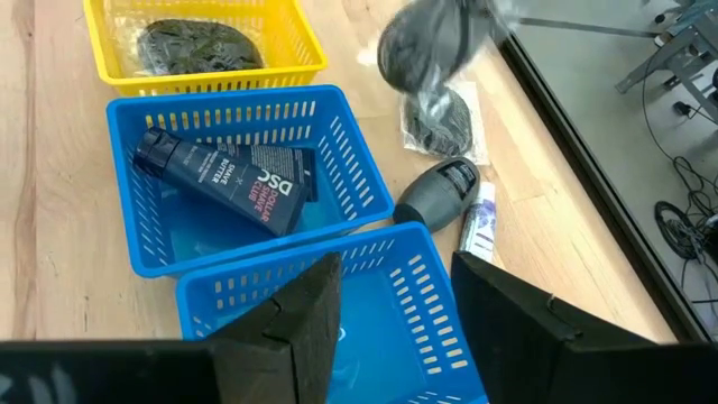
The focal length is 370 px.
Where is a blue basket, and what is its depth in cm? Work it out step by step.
Location: (185, 236)
Opposite edges: (120, 191), (369, 152)
Apparent span = √((369 − 120)² + (191 − 152)²) = 252 px
True span ≈ 15.0 cm
Distance from the camera = focal length × true span ÷ apparent span = 370 × 15.0 ÷ 252 = 22.0 cm
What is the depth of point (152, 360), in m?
0.035
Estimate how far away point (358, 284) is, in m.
0.267
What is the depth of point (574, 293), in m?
0.333
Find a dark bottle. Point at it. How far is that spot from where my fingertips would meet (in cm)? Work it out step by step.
Where the fingertips would meet: at (395, 267), depth ≈ 10.9 cm
Dark bottle: at (191, 166), depth ≈ 21.3 cm
Ahead = object depth − fingertip depth = 21.3 − 10.9 = 10.4 cm
Right of the fingertips ≈ -11.0 cm
Down from the fingertips ≈ -4.1 cm
Straight-line distance = √(ahead² + right² + down²) = √(10.4² + (-11.0)² + (-4.1)²) = 15.7 cm
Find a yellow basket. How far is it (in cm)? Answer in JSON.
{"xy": [270, 20], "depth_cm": 33.1}
